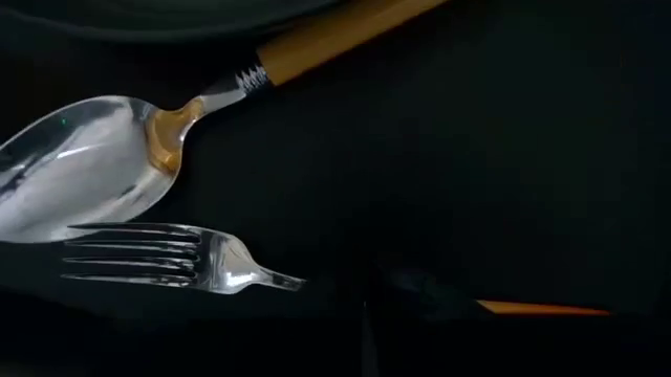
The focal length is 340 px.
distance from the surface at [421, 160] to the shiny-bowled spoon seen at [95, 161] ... 10.8 centimetres
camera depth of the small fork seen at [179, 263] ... 11.4 centimetres
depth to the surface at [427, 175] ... 11.3 centimetres
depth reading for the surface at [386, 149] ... 11.3 centimetres
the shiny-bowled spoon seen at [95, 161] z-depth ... 11.1 centimetres
